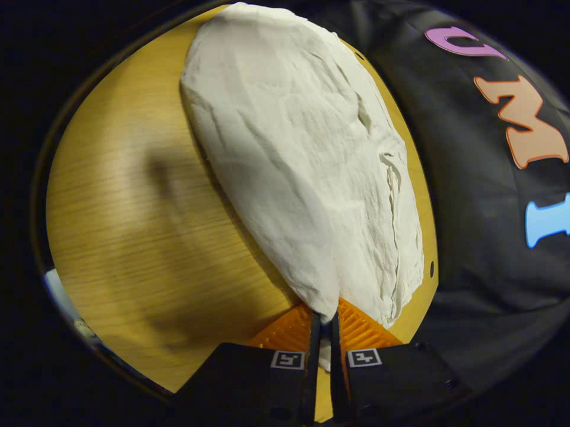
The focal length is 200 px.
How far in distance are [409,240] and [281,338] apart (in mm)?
276

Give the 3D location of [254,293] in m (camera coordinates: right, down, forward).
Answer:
(-0.020, 0.053, 0.103)

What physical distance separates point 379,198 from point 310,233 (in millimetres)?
99

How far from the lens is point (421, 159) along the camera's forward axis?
51.3 centimetres

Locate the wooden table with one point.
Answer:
(133, 207)

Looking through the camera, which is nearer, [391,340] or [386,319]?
[391,340]

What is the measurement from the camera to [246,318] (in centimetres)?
9.6

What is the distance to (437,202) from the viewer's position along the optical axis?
1.605ft

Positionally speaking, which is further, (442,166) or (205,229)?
(442,166)

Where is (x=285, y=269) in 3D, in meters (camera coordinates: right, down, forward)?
(0.000, 0.036, 0.105)

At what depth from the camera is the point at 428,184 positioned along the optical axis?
1.671 ft

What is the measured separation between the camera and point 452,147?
40.9cm

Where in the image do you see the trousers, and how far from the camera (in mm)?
(306, 148), 136 mm

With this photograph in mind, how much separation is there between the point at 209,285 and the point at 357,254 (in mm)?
120

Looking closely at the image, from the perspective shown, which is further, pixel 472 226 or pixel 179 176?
pixel 472 226

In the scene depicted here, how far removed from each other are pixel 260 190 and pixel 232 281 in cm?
5.9

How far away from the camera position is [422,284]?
0.324 meters

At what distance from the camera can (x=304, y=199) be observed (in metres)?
0.106

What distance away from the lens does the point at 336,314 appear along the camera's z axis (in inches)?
4.02
